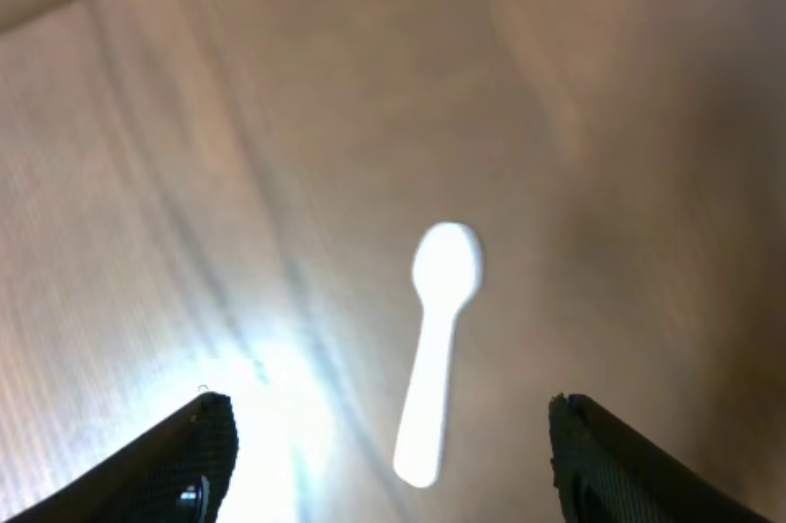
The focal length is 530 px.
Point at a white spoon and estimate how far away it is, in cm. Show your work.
Pixel: (445, 267)
Endpoints: (425, 485), (451, 224)
Size in pixels = sqrt((451 - 425)^2 + (485 - 224)^2) = 262 px
Physical size: about 15.8 cm
Distance = focal length * physical size / size in pixels = 530 * 15.8 / 262 = 32.0 cm
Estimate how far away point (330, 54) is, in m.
0.342
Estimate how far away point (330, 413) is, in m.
0.325
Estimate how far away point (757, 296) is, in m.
0.307
